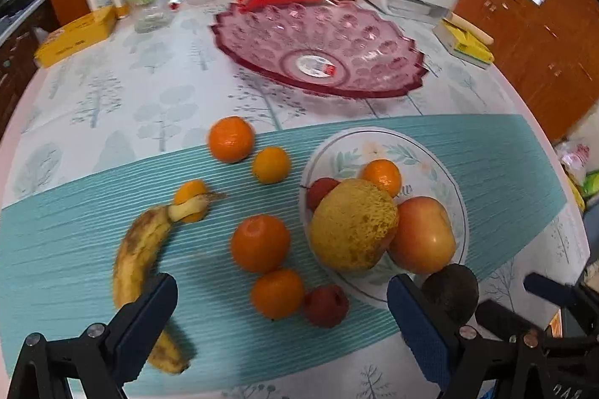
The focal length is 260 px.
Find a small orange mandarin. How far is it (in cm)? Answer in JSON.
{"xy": [230, 135], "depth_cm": 22.1}
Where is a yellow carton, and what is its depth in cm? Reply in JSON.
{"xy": [94, 27], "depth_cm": 32.0}
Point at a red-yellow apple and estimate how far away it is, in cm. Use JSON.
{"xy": [422, 246], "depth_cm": 17.4}
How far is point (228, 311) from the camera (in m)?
0.194
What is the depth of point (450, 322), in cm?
6.9
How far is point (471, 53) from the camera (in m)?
0.394
